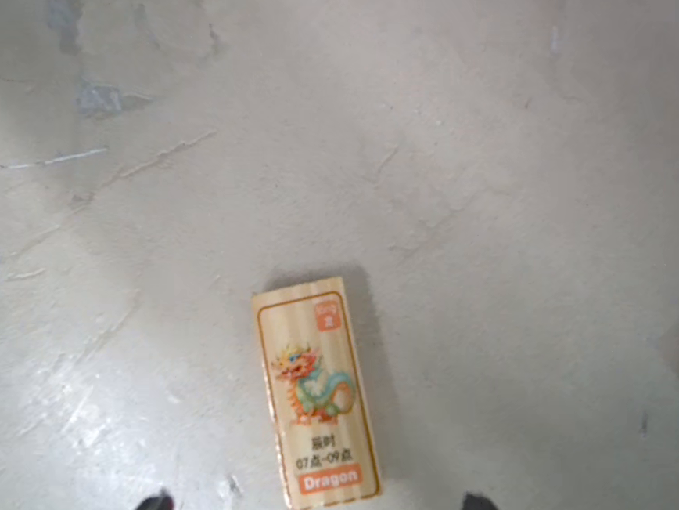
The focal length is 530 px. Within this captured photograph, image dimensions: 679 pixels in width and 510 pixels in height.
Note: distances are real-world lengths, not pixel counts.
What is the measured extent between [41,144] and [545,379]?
7.39 inches

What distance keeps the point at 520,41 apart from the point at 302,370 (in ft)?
0.414

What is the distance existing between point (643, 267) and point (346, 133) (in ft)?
0.337

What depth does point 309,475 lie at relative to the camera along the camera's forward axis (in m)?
0.155

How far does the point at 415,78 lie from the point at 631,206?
80 millimetres

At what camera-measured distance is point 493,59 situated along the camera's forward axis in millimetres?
181

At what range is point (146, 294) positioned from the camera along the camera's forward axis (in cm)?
17.8

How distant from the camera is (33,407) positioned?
0.575ft

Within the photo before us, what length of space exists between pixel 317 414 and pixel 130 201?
0.308ft

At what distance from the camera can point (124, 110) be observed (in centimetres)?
18.6

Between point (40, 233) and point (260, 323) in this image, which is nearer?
point (260, 323)

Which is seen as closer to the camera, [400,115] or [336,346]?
[336,346]

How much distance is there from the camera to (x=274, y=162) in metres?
0.181

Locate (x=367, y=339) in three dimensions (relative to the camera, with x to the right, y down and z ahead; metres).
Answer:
(0.009, 0.025, 0.173)

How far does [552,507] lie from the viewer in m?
0.165

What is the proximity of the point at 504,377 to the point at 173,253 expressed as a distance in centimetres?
11.5

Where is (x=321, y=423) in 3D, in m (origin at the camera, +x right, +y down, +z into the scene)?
(-0.006, 0.046, 0.156)

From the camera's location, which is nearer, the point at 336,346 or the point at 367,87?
the point at 336,346

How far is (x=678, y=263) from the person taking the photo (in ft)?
0.562

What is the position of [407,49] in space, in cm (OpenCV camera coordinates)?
(2.3, -6.7, 18.3)

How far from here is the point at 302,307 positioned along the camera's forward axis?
0.161 m
